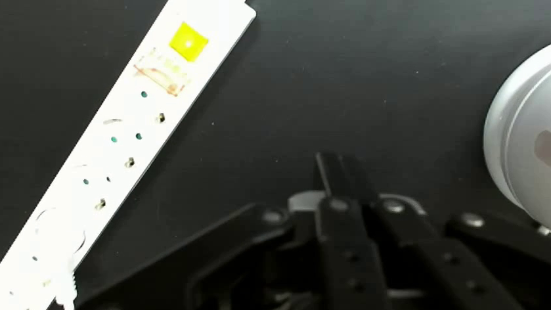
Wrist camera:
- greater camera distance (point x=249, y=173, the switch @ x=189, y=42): point x=249, y=173
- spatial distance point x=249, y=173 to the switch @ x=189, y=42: 12cm
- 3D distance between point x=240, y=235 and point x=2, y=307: 37cm
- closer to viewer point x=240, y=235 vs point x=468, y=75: point x=240, y=235
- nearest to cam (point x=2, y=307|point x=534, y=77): point x=534, y=77
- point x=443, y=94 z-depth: 35cm
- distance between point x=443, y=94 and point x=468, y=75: 2cm
